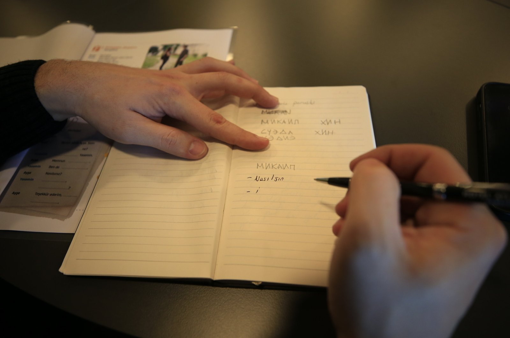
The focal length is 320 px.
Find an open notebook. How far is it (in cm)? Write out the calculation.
Position in the image: (231, 198)
Edge pixels: (60, 269), (374, 142)
Size in the image = √((374 - 60)² + (269 - 142)²) = 339 px
True size ≈ 25.0 cm
Depth = focal length × true size / size in the image = 320 × 25.0 / 339 = 23.6 cm
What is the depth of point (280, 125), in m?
0.273
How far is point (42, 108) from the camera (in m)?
0.268
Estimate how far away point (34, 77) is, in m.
0.273
